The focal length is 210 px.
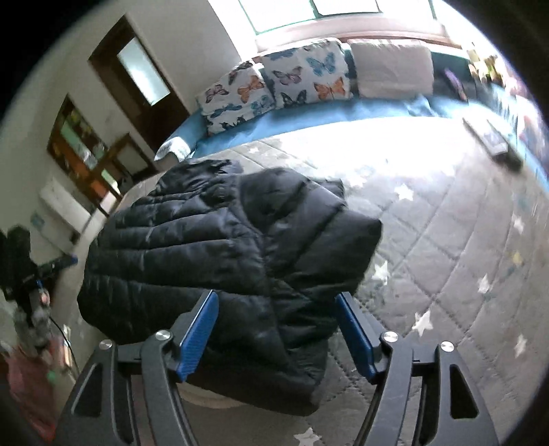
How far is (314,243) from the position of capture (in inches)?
5.77

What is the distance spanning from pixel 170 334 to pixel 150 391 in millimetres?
28

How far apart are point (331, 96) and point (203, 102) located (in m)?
0.898

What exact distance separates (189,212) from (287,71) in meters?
1.293

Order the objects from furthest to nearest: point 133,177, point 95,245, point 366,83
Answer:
point 133,177 → point 366,83 → point 95,245

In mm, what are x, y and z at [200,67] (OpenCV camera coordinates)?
(-546, -1247, 1146)

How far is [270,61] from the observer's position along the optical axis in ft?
3.345

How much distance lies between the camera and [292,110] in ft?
3.708

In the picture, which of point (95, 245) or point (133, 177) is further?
point (133, 177)

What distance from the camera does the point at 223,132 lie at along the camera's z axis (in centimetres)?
128.9

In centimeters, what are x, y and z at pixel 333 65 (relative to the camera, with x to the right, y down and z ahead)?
(35.8, -101.4, 93.4)

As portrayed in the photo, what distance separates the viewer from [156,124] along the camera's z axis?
1.678 meters

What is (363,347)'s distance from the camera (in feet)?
0.213

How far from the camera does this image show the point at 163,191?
0.925 ft

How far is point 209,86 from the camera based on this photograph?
1.202 m

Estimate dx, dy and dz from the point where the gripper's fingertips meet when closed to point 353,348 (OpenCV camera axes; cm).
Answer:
(3.1, 1.0, -5.6)

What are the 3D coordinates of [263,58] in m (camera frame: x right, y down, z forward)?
(-0.069, -1.137, 1.019)

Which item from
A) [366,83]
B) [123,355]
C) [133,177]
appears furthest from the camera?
[133,177]

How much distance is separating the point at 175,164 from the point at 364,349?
52.88 inches

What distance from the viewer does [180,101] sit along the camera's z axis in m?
1.417

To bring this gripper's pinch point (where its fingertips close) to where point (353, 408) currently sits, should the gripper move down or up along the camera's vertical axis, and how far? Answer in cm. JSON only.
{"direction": "down", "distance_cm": 10.8}

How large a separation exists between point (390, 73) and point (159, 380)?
4.763 feet

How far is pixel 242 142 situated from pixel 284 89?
49.5cm

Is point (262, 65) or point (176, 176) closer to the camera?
point (176, 176)

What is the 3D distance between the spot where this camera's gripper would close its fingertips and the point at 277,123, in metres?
1.164

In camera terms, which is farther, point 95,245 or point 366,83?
point 366,83

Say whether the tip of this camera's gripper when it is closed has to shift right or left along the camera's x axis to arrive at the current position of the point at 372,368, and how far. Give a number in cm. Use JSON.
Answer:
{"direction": "right", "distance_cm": 3.2}
